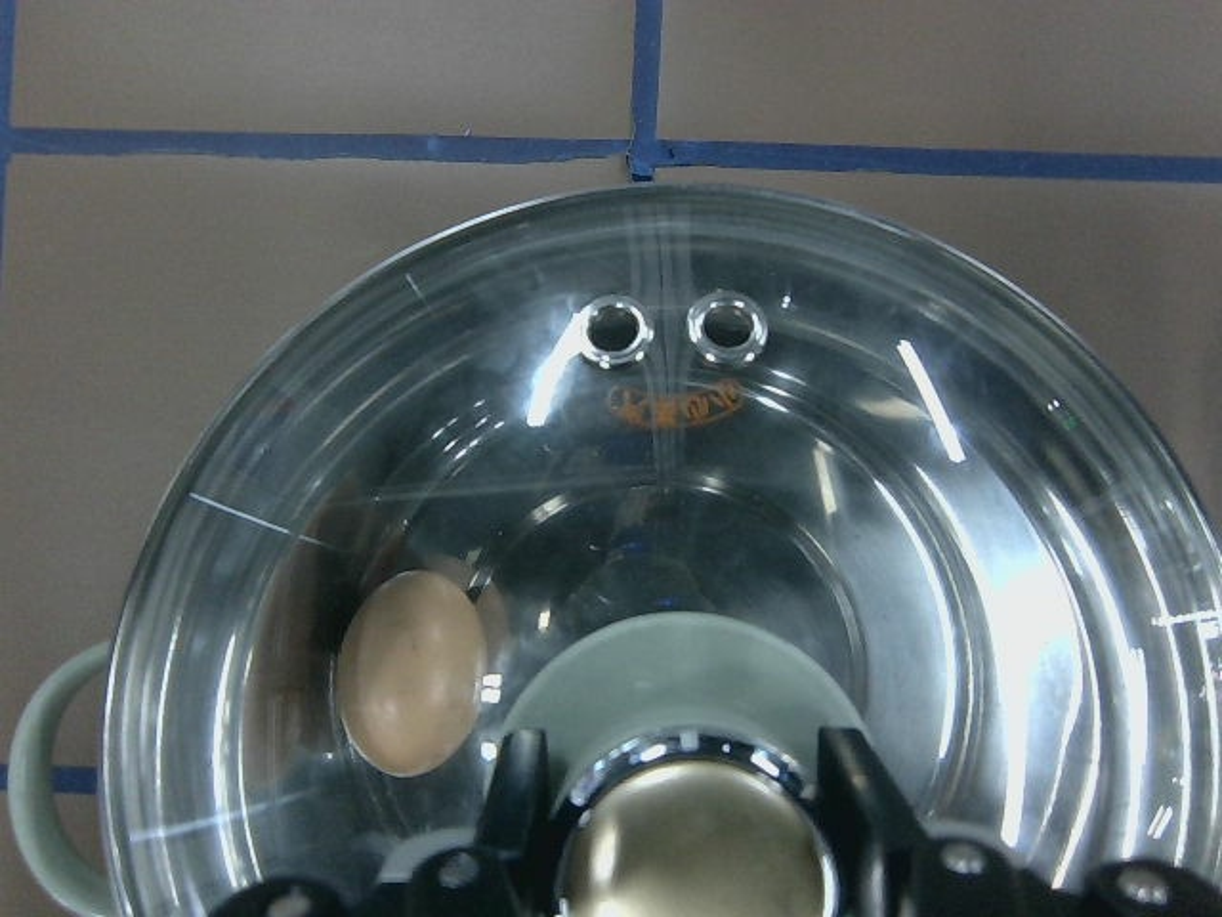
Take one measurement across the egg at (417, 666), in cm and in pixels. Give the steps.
Actual size: about 4.0 cm
Edges: (343, 643), (483, 688)
Size in the image = sqrt((483 - 343)^2 + (688 - 643)^2) = 147 px
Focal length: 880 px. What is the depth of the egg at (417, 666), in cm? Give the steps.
Depth = focal length * actual size / size in the image = 880 * 4.0 / 147 = 23.9 cm
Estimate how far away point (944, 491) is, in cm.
24.9
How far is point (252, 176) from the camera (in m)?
0.327
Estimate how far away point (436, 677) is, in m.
0.246
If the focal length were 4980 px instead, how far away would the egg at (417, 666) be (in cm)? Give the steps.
Depth = focal length * actual size / size in the image = 4980 * 4.0 / 147 = 135.5 cm
